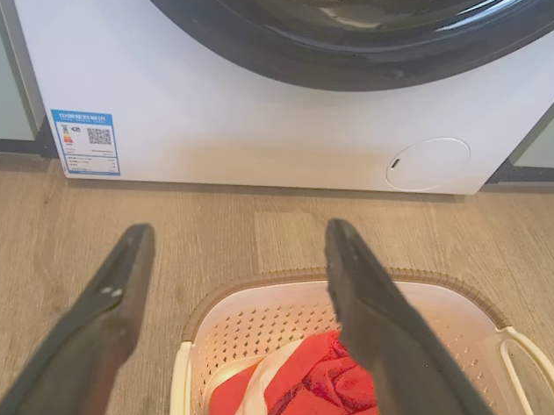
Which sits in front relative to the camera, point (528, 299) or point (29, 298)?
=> point (29, 298)
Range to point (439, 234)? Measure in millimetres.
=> about 636 millimeters
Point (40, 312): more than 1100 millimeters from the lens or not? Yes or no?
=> no
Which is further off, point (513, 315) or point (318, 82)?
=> point (513, 315)
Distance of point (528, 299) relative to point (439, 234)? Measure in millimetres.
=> about 140 millimeters
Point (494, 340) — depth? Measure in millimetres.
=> about 387 millimeters
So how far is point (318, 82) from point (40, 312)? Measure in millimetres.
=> about 384 millimeters
